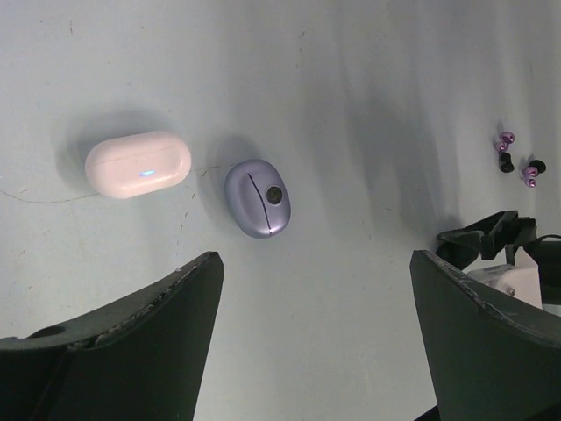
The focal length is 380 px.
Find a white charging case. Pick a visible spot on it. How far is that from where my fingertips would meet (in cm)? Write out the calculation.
Where the fingertips would meet: at (315, 259), depth ~ 14.9 cm
White charging case: at (138, 164), depth ~ 24.6 cm
Forward = object depth - fingertip depth = 24.6 - 14.9 = 9.7 cm
Right of the fingertips ~ -11.8 cm
Down from the fingertips ~ -5.0 cm
Distance = sqrt(forward**2 + right**2 + down**2) = sqrt(9.7**2 + (-11.8)**2 + (-5.0)**2) = 16.1 cm
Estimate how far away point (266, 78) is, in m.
0.321
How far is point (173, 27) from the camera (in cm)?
28.1
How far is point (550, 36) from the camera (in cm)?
56.4
